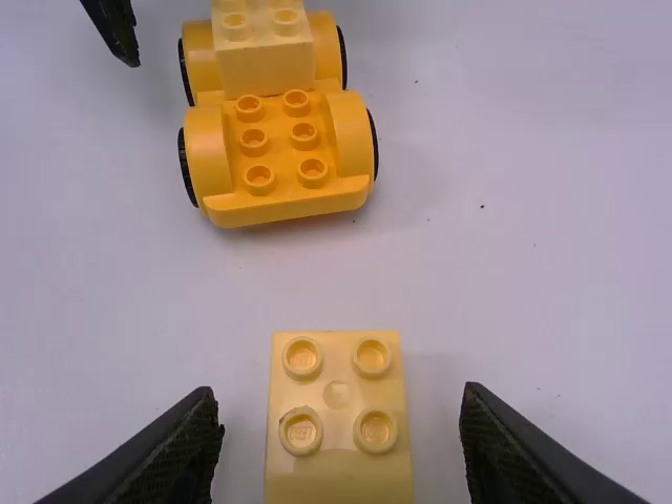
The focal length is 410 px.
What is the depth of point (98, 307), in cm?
12.5
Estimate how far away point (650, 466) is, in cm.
10.6
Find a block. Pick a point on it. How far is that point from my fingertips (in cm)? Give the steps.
Where the fingertips would meet: pixel (340, 407), depth ~ 9.5 cm
Block: pixel (337, 429), depth ~ 8.9 cm
Ahead = object depth - fingertip depth = 8.9 - 9.5 = -0.6 cm
Right of the fingertips ~ -0.1 cm
Down from the fingertips ~ 0.3 cm
Straight-line distance = sqrt(ahead**2 + right**2 + down**2) = sqrt((-0.6)**2 + (-0.1)**2 + 0.3**2) = 0.7 cm
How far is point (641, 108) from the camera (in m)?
0.179
